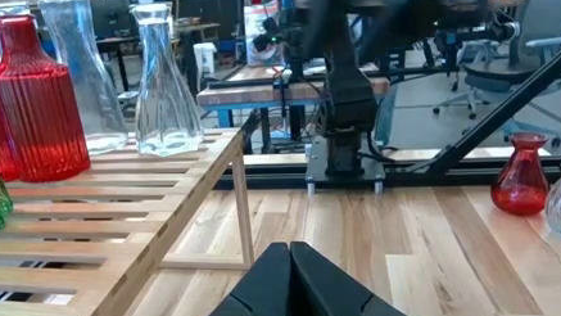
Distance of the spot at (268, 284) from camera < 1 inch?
No.
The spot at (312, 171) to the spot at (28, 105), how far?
Around 18.8 inches, point to point.
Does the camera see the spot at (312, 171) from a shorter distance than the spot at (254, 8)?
Yes.
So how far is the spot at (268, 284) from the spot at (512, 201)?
The distance is about 22.8 inches.
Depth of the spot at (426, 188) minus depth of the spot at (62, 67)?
Close to 13.6 inches.
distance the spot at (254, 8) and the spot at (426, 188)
I get 74.9 inches.
